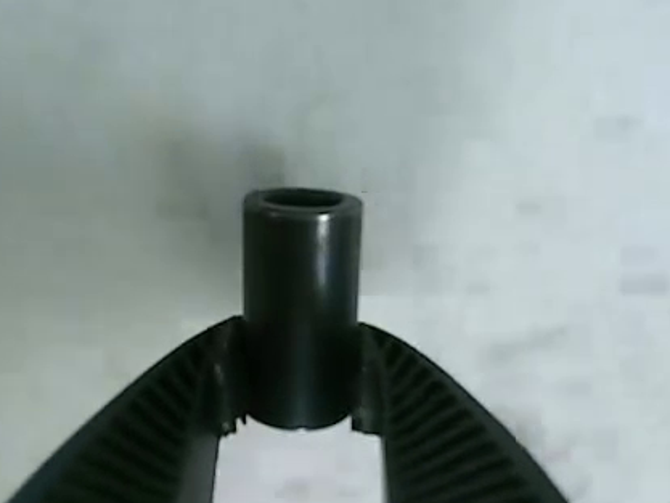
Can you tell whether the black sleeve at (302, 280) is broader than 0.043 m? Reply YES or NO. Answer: NO
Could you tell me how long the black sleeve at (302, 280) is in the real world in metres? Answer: It's 0.039 m long.
